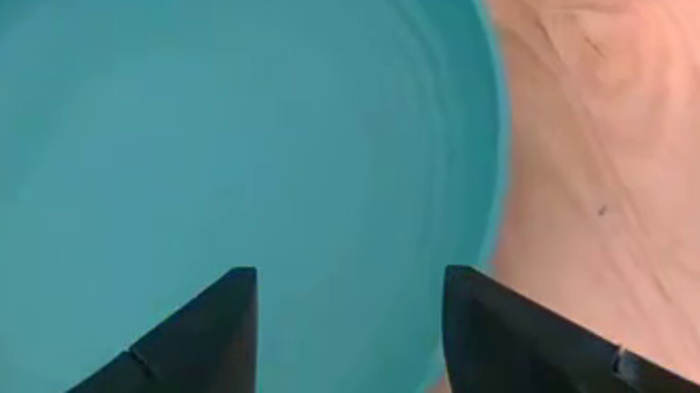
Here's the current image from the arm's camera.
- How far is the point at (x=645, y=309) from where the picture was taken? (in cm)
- Approx. 18.1 centimetres
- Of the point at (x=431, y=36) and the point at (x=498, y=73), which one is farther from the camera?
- The point at (x=431, y=36)
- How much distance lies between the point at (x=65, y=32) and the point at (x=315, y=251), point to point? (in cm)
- Approx. 14.5 centimetres
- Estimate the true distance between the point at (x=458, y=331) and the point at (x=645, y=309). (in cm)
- Approx. 9.9 centimetres
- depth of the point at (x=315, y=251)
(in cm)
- Approx. 21.5 centimetres
